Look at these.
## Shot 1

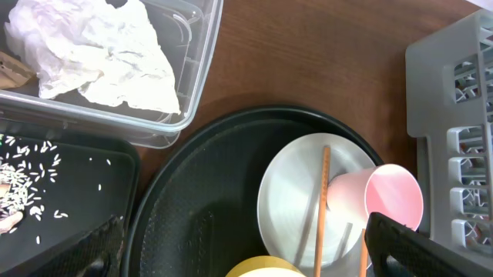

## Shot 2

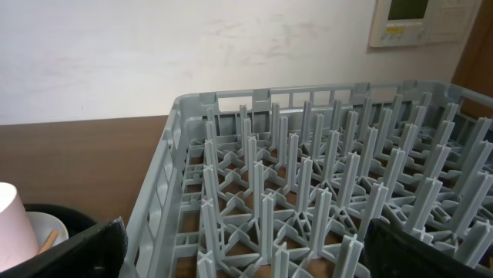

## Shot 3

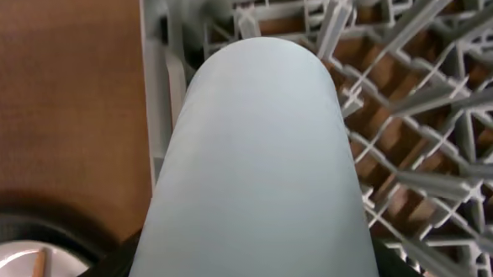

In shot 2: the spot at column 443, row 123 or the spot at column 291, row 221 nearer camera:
the spot at column 291, row 221
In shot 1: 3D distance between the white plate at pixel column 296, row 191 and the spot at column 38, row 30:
0.328 meters
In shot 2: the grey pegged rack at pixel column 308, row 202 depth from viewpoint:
0.323 meters
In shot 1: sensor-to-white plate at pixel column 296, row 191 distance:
0.324 meters
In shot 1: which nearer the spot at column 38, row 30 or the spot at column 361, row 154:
the spot at column 38, row 30
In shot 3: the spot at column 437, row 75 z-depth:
0.204 meters
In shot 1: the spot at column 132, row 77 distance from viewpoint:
0.271 meters
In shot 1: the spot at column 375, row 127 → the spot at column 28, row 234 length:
0.450 meters
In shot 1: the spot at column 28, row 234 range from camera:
0.241 meters
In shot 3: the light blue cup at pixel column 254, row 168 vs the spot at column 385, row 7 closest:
the light blue cup at pixel column 254, row 168
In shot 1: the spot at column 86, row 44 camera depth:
0.247 meters
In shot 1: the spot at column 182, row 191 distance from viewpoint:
0.287 meters
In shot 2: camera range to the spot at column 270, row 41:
0.558 meters
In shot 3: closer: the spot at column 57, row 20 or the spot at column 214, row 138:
the spot at column 214, row 138
